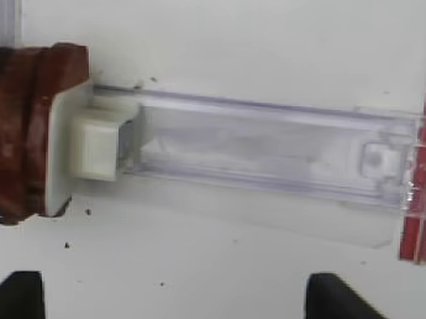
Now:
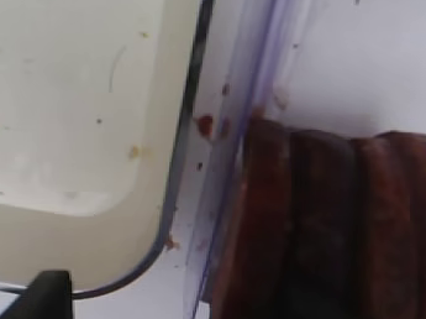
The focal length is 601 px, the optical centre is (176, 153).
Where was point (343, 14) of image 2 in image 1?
out of view
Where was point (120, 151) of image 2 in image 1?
out of view
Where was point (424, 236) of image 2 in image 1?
[32, 79]
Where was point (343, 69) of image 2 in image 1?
[55, 27]
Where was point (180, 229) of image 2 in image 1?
out of view
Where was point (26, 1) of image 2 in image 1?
out of view
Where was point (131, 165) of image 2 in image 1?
out of view
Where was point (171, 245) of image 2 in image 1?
out of view
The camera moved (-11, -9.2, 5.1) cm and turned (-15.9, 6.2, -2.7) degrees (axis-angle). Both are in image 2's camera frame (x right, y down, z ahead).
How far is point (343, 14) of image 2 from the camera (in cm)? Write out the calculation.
In image 1: out of view, so can't triangulate
Depth by eye ≈ 14.8 cm
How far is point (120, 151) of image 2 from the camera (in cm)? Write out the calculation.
In image 1: out of view, so can't triangulate
Depth by eye ≈ 16.7 cm
